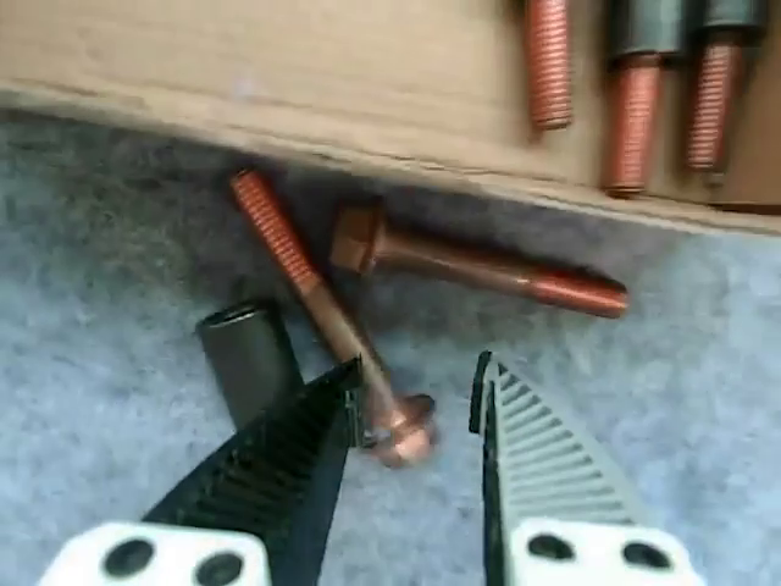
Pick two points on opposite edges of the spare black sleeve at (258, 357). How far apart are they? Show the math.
Actual size ≈ 1.7 cm
Opposite edges: (214, 375), (291, 344)
Size in the image = √((291 - 214)² + (375 - 344)²) = 83 px
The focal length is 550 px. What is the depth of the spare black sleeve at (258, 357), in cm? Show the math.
Depth = focal length · actual size / size in the image = 550 · 1.7 / 83 = 11.3 cm
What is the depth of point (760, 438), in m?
0.145
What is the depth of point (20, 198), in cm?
11.6
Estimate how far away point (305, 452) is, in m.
0.097
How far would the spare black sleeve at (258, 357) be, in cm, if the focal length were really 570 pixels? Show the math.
Depth = focal length · actual size / size in the image = 570 · 1.7 / 83 = 11.7 cm
